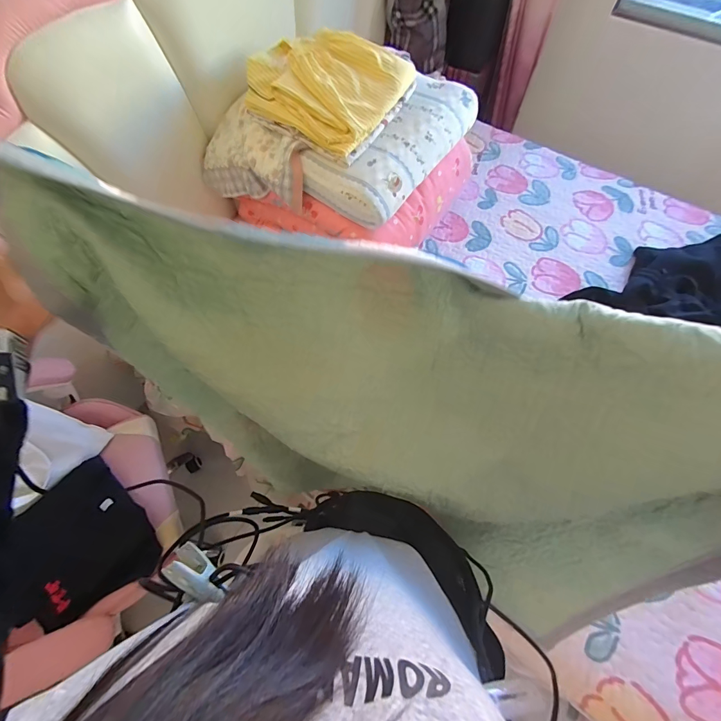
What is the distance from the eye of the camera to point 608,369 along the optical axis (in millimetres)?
390

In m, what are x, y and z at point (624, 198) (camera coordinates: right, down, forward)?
(0.886, -0.545, 1.207)

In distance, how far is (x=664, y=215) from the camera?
1.171 m

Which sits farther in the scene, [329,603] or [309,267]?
[309,267]

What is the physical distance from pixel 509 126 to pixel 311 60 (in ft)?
3.864

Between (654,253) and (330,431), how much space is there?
3.807 ft

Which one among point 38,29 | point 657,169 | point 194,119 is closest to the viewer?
point 38,29

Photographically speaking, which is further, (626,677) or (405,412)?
(626,677)

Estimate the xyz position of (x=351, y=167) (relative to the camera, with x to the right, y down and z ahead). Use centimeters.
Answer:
(-2.1, -44.0, 81.8)

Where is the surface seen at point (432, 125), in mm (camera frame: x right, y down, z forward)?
(174, -566, 866)

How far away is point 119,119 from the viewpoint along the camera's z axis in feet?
2.604

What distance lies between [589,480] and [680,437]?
9.4cm

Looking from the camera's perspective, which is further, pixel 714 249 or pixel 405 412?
pixel 714 249

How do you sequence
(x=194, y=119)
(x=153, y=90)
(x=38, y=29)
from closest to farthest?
(x=38, y=29), (x=153, y=90), (x=194, y=119)

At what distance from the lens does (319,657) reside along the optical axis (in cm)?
19.3

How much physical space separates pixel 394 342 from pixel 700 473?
13.05 inches

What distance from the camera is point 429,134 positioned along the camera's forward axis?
856mm

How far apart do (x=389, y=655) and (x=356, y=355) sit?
0.307 metres

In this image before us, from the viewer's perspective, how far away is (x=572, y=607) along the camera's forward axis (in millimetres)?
581

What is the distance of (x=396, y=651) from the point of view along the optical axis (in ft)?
0.684

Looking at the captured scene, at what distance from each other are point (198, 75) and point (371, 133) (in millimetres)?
444

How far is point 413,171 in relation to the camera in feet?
2.771

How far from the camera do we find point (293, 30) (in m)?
1.023
